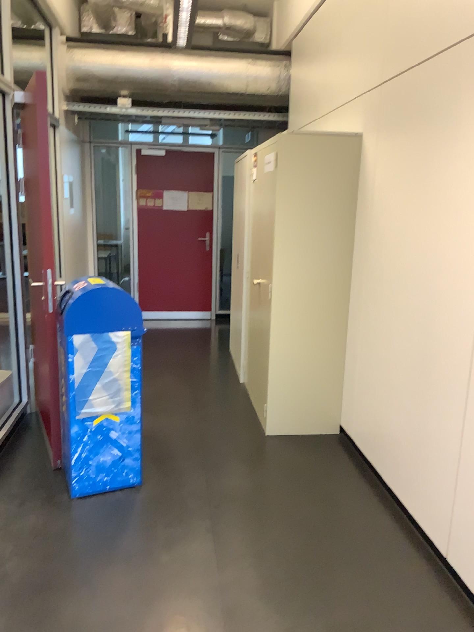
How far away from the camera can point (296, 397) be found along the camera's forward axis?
3414 millimetres

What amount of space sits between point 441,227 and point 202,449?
1.90 m

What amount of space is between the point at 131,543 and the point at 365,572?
1.00m

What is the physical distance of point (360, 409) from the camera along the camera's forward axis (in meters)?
3.20

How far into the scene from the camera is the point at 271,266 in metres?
3.21

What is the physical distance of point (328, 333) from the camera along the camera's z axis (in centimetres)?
336

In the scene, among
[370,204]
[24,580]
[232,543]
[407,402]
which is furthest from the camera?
[370,204]

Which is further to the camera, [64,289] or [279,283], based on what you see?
[279,283]

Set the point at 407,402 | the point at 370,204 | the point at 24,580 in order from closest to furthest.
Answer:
1. the point at 24,580
2. the point at 407,402
3. the point at 370,204

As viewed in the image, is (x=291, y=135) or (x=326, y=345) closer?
(x=291, y=135)

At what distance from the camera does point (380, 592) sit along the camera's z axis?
2.06m

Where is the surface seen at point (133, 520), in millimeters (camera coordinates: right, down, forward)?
(-479, 989, 2453)

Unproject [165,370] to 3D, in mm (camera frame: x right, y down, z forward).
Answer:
(-628, 545, 4676)

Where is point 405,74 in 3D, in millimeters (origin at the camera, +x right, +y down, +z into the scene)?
(822, -1143, 2557)

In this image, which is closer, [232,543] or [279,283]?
[232,543]

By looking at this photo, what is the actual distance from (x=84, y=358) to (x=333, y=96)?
98.1 inches

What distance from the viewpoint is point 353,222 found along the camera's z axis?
3246mm

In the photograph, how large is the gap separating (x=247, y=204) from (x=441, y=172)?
2295mm

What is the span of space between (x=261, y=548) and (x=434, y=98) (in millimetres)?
2085

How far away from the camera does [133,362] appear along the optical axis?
263cm

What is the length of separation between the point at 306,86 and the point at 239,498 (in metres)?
3.36

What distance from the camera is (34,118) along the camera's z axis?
2.63m

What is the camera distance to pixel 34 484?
274 centimetres
